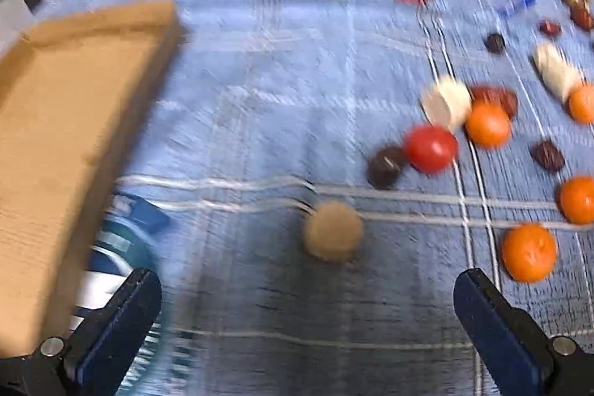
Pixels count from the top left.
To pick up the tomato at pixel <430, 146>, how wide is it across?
Approx. 3.0 centimeters

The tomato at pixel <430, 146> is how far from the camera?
Approx. 19.1 centimeters

